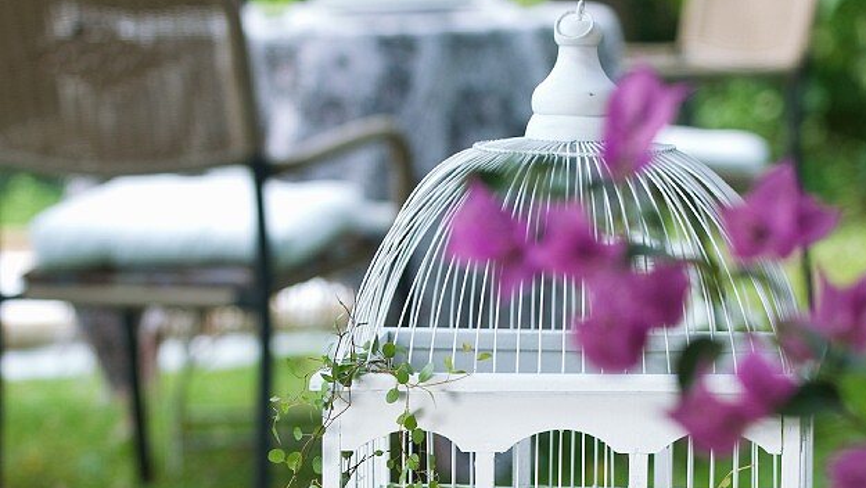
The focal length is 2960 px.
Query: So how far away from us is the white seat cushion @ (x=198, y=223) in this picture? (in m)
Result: The estimated depth of the white seat cushion @ (x=198, y=223) from the camera is 4.27 m.
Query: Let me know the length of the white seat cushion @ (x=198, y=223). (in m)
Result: The longest visible dimension of the white seat cushion @ (x=198, y=223) is 0.53 m.
